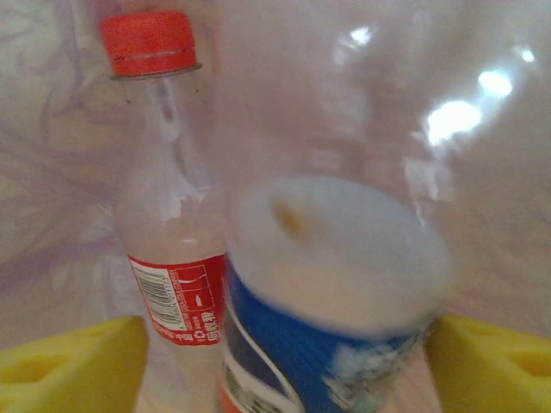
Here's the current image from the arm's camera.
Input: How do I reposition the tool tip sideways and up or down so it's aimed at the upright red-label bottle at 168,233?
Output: 1.7in to the left, then 0.3in up
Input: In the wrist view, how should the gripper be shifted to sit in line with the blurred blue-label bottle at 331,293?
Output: 0.4in to the right, then 0.7in up
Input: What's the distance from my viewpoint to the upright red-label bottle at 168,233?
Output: 5.0in
